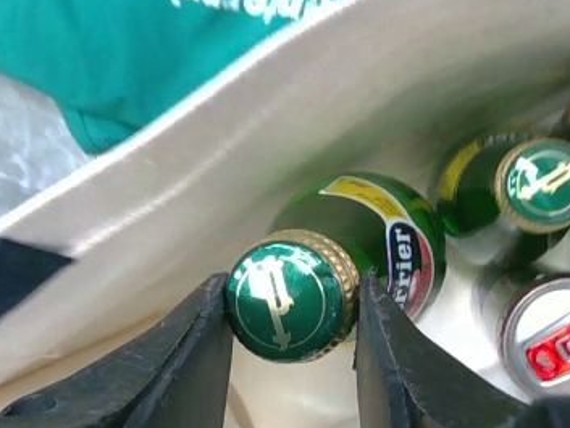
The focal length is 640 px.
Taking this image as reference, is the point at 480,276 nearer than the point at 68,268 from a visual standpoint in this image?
No

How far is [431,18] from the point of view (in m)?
0.162

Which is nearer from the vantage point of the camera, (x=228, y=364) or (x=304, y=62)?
(x=228, y=364)

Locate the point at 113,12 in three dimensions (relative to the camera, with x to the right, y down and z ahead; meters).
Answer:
(-0.098, -0.116, 0.367)

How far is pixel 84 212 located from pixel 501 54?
153mm

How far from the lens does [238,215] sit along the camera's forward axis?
9.06 inches

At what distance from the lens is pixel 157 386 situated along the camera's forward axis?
0.267 feet

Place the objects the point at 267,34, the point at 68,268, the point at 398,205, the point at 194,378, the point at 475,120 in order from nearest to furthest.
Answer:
the point at 194,378 → the point at 68,268 → the point at 398,205 → the point at 475,120 → the point at 267,34

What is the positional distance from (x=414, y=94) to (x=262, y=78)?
98mm

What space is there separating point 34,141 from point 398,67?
31.5cm

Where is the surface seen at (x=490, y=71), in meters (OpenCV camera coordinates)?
(0.080, -0.055, 0.242)

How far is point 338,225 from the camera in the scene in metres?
0.181

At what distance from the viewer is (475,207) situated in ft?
0.822

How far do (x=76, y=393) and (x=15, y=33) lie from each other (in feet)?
1.126

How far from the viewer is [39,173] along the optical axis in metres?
0.429

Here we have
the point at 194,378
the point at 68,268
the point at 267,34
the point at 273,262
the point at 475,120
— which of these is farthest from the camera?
the point at 267,34

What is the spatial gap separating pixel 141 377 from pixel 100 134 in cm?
33.1

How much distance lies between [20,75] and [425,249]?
0.920ft

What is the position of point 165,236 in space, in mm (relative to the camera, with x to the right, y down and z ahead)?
(-36, 7, 196)

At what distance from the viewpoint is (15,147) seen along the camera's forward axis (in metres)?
0.432

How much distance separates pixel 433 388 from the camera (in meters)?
0.084

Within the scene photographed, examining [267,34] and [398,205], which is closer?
[398,205]

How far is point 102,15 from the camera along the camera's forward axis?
0.368 meters
